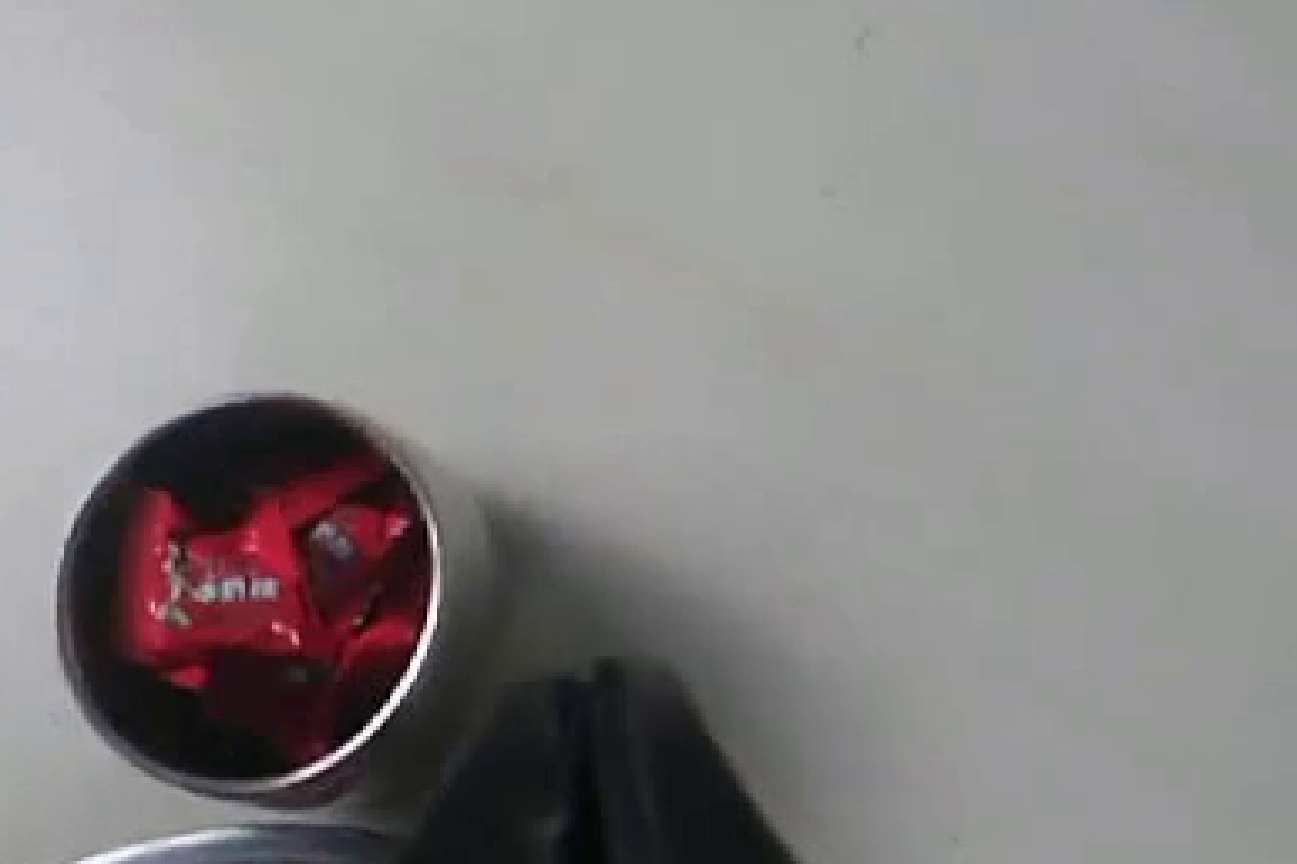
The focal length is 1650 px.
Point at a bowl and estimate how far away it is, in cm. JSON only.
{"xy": [156, 724], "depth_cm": 28.1}
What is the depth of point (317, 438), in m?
0.297
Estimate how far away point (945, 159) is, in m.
0.362
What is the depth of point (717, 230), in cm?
36.3
